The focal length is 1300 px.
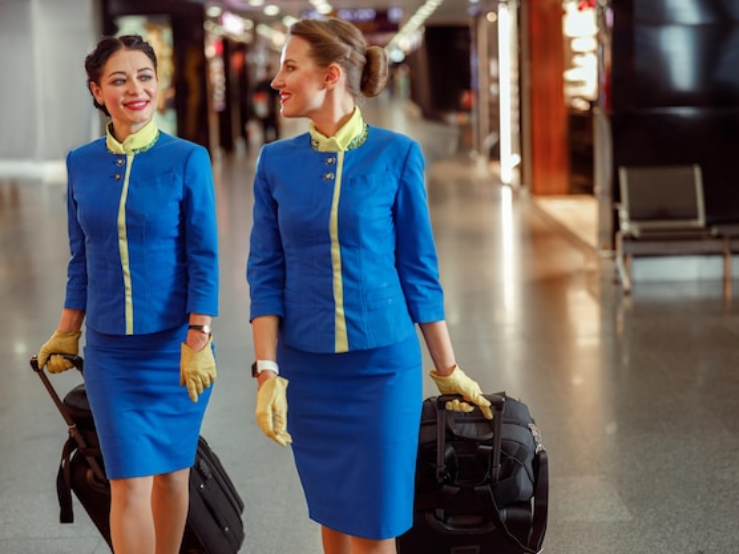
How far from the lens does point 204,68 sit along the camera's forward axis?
25170mm

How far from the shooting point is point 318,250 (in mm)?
2849

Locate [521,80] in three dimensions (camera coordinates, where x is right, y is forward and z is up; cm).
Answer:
(197, 1677, 254)

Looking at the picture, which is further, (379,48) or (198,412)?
(198,412)

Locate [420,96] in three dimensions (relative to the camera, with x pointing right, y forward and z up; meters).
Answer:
(1.81, 45.85, 6.39)

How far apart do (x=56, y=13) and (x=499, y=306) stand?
15.7 metres

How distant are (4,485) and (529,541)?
8.67ft

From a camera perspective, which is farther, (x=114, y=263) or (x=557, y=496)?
(x=557, y=496)

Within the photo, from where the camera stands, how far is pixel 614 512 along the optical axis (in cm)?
457

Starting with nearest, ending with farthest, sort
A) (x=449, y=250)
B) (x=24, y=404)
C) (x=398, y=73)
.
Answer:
(x=24, y=404)
(x=449, y=250)
(x=398, y=73)

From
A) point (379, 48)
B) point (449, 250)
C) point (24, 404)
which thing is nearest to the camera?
point (379, 48)

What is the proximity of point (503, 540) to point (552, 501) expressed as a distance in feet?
5.06

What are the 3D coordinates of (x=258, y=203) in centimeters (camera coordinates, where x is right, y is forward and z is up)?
(-25, 296, 17)

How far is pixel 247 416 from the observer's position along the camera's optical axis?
611 centimetres

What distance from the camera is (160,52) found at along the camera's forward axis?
2369 centimetres

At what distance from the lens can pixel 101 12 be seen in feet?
74.4

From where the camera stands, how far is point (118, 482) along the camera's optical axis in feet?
10.8

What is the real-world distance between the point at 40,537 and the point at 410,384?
2.06m

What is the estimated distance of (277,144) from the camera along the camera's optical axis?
2991mm

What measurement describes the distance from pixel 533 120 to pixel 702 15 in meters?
6.47

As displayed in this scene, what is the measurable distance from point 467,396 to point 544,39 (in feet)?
44.6

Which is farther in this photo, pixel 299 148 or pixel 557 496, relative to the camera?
pixel 557 496

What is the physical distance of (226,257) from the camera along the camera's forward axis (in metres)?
11.7
